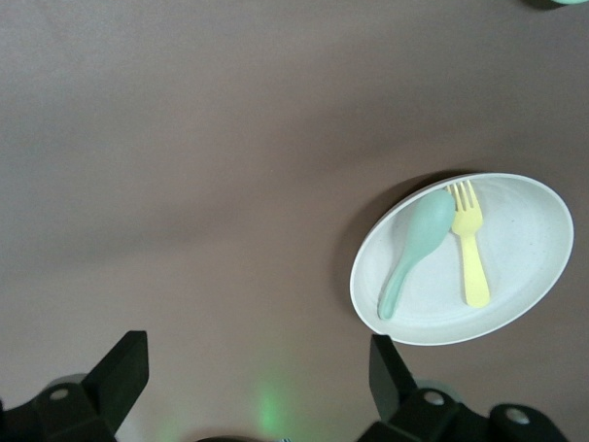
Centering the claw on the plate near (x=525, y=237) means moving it 24 centimetres right and 2 centimetres up.
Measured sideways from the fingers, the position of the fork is 17 centimetres right.
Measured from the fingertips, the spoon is 21 centimetres away.
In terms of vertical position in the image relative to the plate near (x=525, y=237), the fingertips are further down.
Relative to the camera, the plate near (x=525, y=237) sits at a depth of 35 centimetres.
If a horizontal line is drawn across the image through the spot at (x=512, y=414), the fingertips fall above it.
